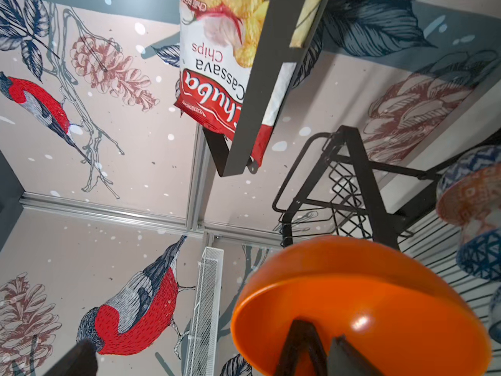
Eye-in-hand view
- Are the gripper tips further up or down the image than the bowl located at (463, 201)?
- In the image, the gripper tips appear further down.
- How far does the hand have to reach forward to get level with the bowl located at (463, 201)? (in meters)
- 0.198 meters ahead.
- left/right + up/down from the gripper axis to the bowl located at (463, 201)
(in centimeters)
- You'd move 28.8 centimeters to the right and 4.3 centimeters down.
